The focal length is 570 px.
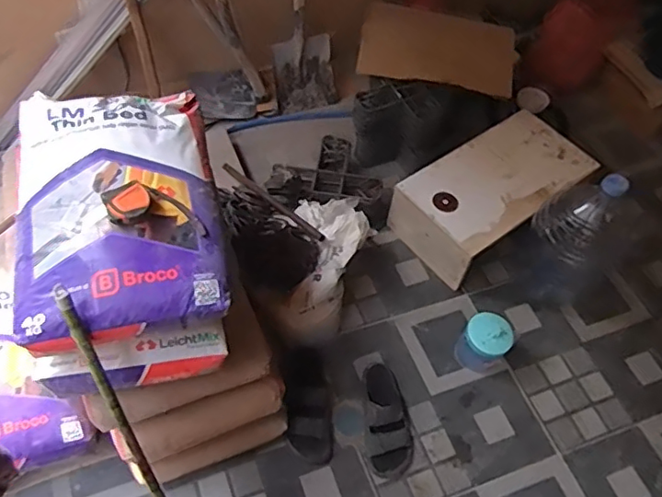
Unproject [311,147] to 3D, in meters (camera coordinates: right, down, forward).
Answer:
(-0.074, -0.372, 2.117)

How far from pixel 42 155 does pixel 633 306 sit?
1802 millimetres

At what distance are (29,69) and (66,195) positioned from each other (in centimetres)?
135.2

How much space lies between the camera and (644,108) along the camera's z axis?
2.351 m

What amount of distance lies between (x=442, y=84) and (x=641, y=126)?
878mm

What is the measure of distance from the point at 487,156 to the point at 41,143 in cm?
147.2

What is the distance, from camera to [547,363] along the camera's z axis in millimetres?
1796

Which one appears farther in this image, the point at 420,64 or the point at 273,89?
the point at 273,89

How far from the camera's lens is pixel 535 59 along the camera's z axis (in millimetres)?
2491

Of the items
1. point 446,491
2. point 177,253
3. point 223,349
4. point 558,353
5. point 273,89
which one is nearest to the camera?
point 177,253

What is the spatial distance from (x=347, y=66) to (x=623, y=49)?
1099 mm

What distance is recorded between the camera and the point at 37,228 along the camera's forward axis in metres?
0.906

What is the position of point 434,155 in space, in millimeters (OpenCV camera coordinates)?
(354, -322, 2010)

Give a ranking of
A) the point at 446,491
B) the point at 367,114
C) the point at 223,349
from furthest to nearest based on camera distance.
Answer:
1. the point at 367,114
2. the point at 446,491
3. the point at 223,349

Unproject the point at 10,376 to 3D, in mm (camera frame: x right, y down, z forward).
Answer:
(-698, 280, 1200)

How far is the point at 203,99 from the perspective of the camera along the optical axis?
228.5 cm

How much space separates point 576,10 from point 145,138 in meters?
2.080

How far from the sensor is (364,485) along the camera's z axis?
1.523 m

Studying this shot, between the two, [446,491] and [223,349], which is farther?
[446,491]

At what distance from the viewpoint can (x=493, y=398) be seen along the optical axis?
1.715 m

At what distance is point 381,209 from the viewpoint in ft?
6.728

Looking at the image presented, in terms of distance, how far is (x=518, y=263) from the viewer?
1.920 meters
